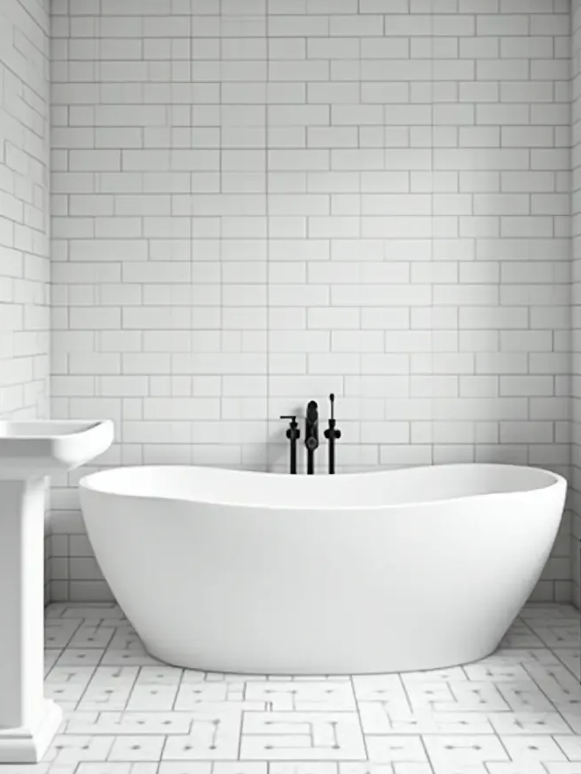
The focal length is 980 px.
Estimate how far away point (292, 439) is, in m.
4.72
